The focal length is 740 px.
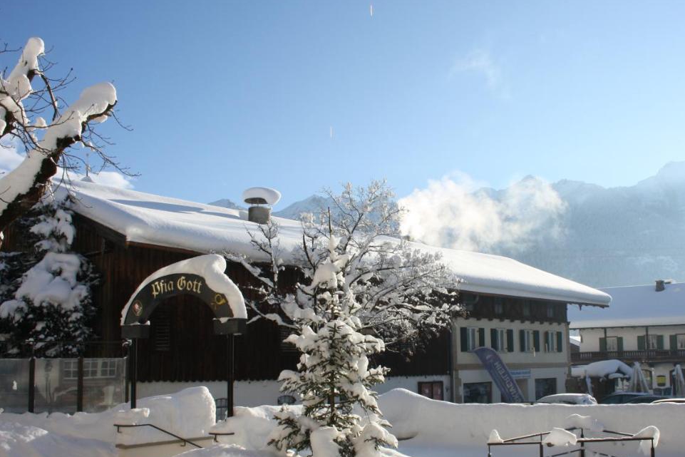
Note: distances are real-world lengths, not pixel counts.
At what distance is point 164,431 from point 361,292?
420 inches

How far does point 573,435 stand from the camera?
39.7 ft

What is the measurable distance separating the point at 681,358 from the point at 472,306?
21229mm

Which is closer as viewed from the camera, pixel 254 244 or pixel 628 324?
pixel 254 244

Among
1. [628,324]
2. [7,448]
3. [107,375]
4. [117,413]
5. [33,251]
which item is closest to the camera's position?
[7,448]

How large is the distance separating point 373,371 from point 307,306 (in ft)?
34.9

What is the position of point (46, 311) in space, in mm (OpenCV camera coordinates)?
(-8007, 2255, 20653)

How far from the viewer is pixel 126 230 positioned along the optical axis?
2030 centimetres

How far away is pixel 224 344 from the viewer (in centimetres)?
2299

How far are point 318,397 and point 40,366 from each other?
23.2 feet

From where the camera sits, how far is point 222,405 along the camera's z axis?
22233 mm

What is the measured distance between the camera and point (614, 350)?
51.1m

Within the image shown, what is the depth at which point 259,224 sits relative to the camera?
23.9m

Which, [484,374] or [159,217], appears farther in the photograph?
[484,374]

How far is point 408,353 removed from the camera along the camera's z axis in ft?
97.0

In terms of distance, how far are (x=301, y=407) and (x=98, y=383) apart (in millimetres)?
5283

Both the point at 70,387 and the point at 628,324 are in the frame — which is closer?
the point at 70,387

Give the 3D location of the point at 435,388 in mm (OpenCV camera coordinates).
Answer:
(3972, 6846, 31527)

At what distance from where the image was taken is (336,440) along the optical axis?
1155 centimetres

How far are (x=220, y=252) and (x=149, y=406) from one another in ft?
28.0

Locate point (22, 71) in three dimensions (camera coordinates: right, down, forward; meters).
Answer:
(-4.98, -2.44, 12.03)

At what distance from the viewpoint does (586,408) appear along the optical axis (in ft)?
52.7

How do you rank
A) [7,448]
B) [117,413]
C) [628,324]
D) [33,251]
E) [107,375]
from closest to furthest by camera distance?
[7,448], [117,413], [107,375], [33,251], [628,324]
